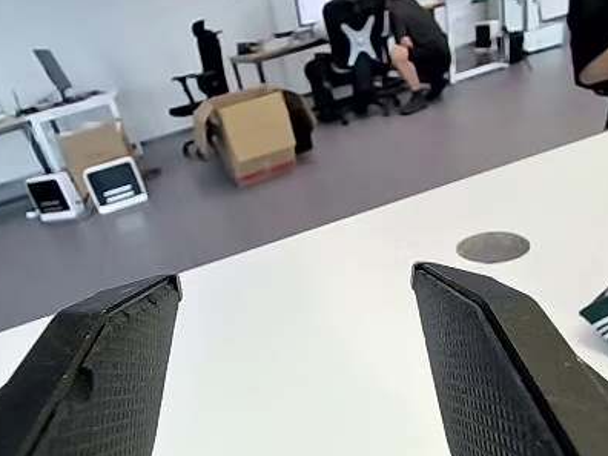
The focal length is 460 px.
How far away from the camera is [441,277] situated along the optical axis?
89mm

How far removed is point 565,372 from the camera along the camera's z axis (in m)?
0.062

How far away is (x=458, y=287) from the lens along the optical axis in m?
0.083

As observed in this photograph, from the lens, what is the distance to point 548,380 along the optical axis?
0.060m

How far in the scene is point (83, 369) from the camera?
6.1cm

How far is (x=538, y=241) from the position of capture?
458 mm
